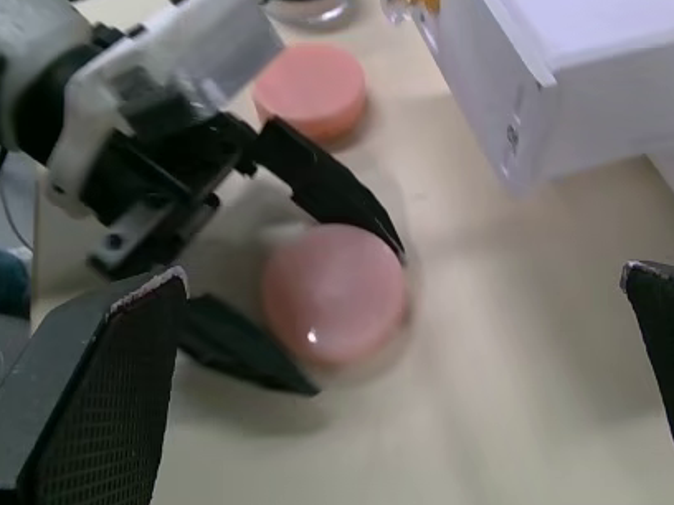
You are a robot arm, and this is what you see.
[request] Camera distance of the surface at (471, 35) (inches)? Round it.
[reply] Its depth is about 7 inches.
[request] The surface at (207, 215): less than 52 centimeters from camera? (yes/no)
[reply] yes
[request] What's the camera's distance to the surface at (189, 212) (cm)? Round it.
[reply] Depth: 22 centimeters.
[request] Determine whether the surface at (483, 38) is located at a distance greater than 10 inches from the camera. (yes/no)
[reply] no
